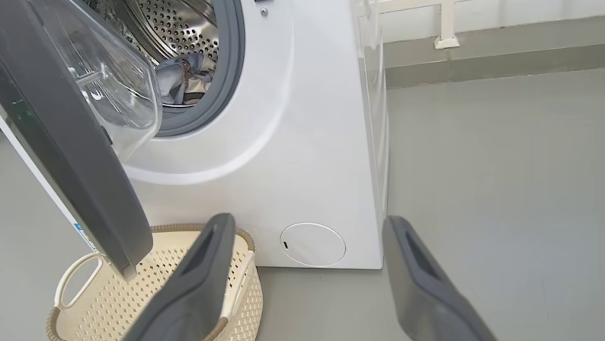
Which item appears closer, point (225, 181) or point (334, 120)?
point (334, 120)

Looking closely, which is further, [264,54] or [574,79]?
[574,79]

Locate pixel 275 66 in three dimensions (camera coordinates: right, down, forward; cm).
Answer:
(-3.2, -12.4, 44.7)

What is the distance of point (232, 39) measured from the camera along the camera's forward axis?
43.5cm

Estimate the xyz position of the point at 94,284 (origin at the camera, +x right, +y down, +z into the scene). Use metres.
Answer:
(-0.333, 0.184, 0.595)

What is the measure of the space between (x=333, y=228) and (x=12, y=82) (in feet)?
1.470

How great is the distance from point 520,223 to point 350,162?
0.363 meters

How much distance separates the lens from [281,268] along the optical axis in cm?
67.4

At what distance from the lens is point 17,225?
1.006m

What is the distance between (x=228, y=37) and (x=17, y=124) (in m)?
0.274

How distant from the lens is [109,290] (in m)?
0.617

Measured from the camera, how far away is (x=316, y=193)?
1.740 ft

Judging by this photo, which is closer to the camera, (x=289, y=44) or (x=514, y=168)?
(x=289, y=44)

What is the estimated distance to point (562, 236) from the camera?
603 mm

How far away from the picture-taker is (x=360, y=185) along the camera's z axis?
1.666 ft

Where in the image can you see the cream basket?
(139,300)

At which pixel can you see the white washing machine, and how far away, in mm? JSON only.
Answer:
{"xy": [312, 142], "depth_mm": 482}

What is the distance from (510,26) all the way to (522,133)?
0.561 meters

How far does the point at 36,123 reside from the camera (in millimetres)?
204
